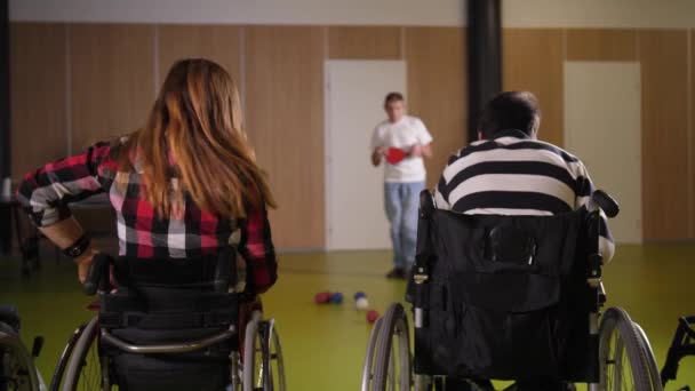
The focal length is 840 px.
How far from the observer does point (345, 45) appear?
8641mm

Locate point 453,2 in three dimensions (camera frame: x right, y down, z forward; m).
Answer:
(1.11, -2.03, 8.83)

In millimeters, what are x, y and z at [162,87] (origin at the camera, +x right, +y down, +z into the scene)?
(-426, -249, 1936)

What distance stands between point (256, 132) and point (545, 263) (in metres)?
6.77

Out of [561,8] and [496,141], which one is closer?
[496,141]

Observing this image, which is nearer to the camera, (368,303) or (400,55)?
(368,303)

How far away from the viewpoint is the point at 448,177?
2.22 metres

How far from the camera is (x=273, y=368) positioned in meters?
3.48

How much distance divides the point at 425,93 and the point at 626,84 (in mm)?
2226

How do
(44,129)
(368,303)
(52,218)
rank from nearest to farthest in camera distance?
1. (52,218)
2. (368,303)
3. (44,129)

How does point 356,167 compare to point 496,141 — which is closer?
point 496,141

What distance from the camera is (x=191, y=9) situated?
8414mm

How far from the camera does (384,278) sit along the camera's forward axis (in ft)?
21.2

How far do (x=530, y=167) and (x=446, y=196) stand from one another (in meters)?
0.25

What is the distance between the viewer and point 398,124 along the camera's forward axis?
6.64 m

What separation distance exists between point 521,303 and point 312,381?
1.63 m

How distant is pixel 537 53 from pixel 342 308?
15.8 feet

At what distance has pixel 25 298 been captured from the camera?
5586 millimetres

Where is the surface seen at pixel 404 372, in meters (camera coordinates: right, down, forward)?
(0.15, 0.48, 2.27)

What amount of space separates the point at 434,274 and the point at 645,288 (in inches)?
164

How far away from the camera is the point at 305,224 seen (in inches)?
342

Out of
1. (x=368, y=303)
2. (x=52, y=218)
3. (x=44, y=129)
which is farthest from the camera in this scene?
(x=44, y=129)

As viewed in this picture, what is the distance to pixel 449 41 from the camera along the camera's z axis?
8797 millimetres
